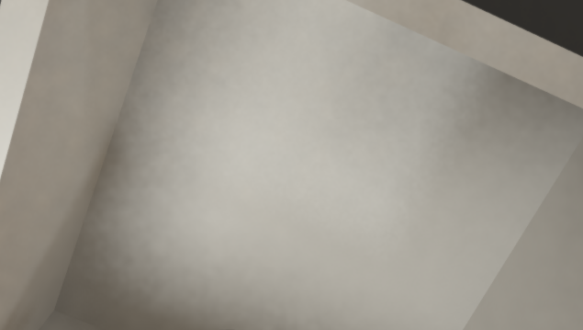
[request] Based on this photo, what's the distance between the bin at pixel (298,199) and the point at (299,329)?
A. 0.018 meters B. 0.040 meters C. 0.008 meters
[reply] B
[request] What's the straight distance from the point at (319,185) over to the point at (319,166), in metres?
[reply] 0.005 meters.
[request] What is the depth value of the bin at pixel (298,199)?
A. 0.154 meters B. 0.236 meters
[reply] A
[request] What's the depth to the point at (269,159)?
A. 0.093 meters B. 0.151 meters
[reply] B
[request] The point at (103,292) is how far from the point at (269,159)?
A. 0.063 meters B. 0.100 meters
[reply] A
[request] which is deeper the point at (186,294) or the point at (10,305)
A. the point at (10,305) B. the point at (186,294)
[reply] B
